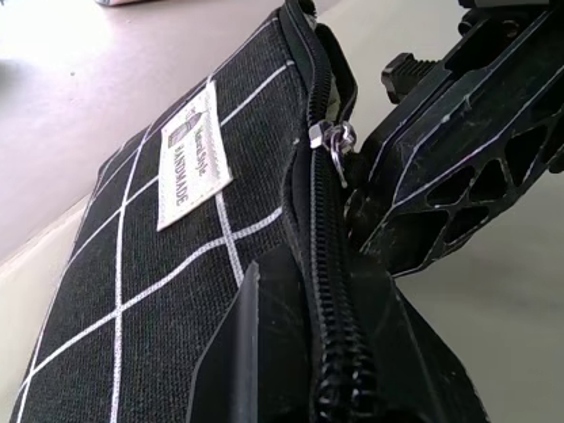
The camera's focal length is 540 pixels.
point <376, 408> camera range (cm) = 6
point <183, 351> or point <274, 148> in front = point <183, 351>
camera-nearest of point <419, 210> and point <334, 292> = point <334, 292>
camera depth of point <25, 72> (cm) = 41
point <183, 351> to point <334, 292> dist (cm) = 5
